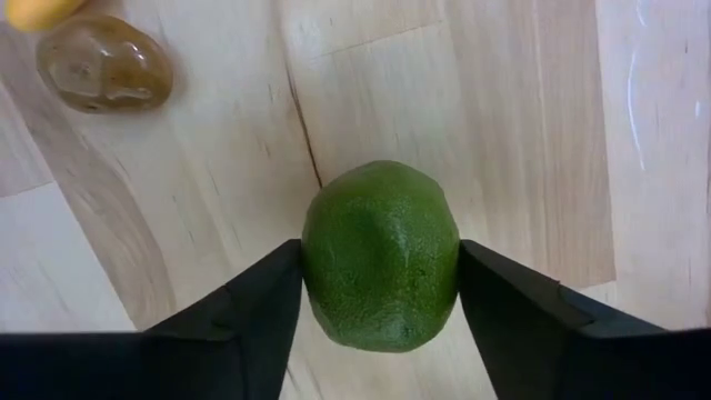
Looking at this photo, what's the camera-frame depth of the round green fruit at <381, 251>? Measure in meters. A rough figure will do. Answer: 0.09 m.
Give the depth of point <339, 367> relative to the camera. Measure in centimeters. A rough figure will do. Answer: 14 cm.
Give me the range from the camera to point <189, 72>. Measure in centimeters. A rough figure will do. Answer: 11 cm.
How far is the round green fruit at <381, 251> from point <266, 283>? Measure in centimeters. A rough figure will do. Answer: 3 cm.
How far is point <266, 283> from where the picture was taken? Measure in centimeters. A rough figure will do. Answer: 8 cm.
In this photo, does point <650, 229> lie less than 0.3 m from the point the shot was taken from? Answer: Yes.
